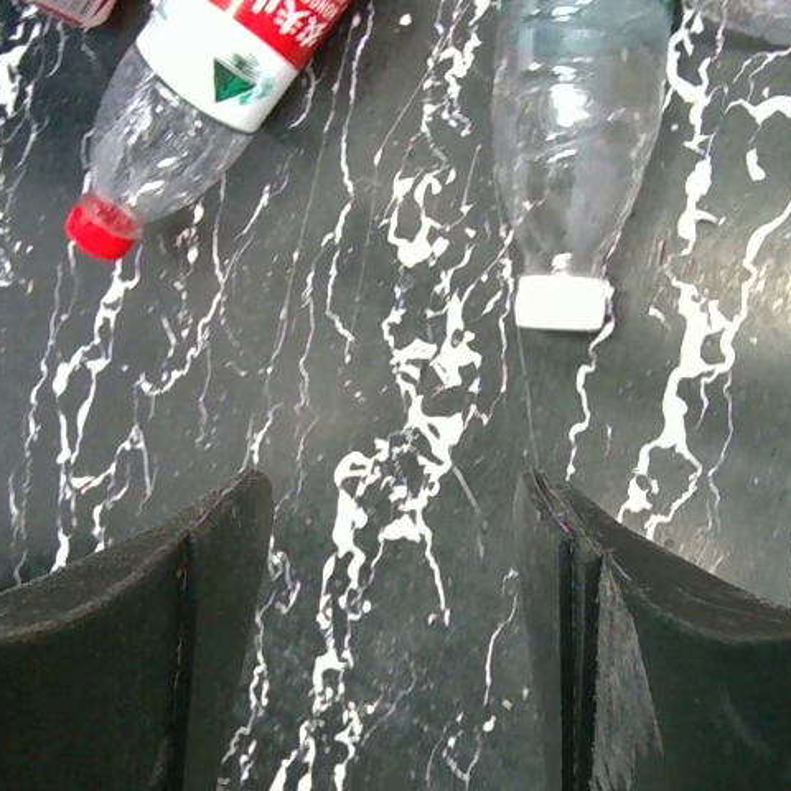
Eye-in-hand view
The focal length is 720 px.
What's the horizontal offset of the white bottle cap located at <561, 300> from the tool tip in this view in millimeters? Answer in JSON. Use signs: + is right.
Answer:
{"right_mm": 56}
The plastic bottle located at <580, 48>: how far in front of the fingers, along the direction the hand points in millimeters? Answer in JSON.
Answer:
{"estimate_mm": 153}
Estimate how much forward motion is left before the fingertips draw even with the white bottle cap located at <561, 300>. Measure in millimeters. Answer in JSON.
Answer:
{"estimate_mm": 105}
